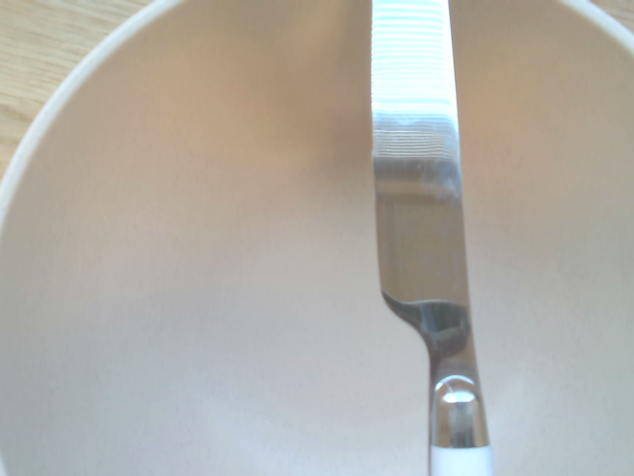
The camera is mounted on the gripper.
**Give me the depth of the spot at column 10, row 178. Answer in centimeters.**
roughly 12.8 centimeters

